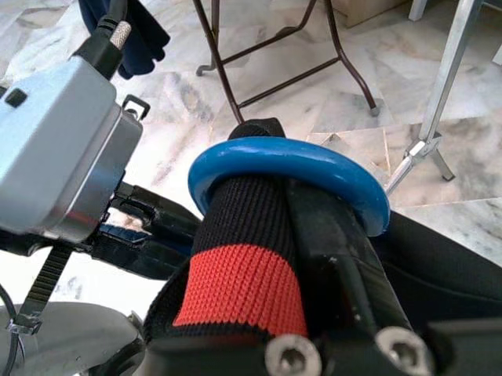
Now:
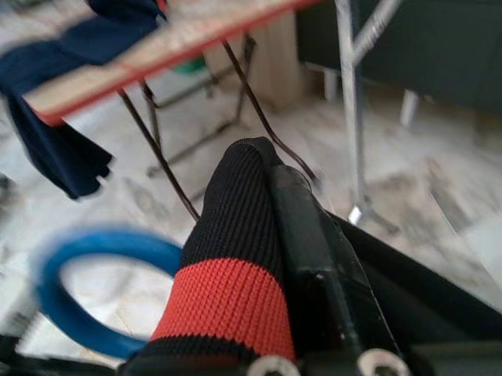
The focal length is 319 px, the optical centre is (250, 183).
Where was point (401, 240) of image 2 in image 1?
[454, 187]
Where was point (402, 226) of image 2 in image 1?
[458, 174]
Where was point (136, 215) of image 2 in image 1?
[182, 113]
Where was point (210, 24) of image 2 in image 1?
out of view
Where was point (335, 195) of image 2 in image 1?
[391, 131]
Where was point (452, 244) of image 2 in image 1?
out of view
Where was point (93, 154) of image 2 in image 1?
[150, 30]
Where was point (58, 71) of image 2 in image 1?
out of view
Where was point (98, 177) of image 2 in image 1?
[153, 59]
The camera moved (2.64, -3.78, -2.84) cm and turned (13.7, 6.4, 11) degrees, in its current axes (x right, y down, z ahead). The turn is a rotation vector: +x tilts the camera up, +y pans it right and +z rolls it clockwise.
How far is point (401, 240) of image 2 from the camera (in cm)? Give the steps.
In image 1: (454, 187)
Lens distortion: small
With the camera's turn undone = (454, 187) rotated by (-13.7, -6.4, -11) degrees = (414, 227)
Disparity in x = 414 - 401 = 13 px
Pixels from centre = 414 - 250 = 164 px
Depth = (focal length * move right - pixels from centre * move ahead) / disparity = (319 * 2.64 - 164 * (-2.84)) / 13 = (842.16 - (-465.76)) / 13 = 1307.92 / 13 = 100.6 cm
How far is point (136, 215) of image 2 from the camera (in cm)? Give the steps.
In image 1: (182, 113)
Lens distortion: small
With the camera's turn undone = (182, 113) rotated by (-13.7, -6.4, -11) degrees = (140, 207)
Disparity in y = 207 - 215 = -8 px, too small to triangulate
Estimated depth: about 131.3 cm
